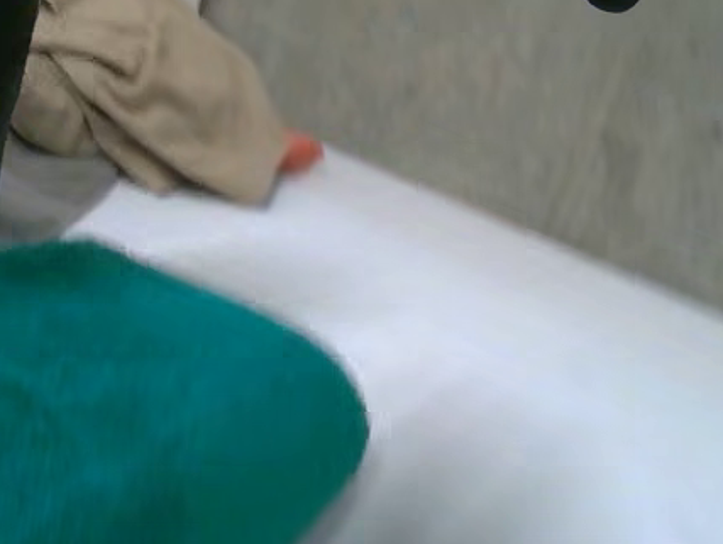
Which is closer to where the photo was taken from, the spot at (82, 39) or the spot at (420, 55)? spot at (82, 39)
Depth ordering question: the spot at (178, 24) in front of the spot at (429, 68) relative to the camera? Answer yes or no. Yes
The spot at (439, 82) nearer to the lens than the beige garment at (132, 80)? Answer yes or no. No
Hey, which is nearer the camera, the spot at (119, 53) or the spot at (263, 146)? spot at (119, 53)
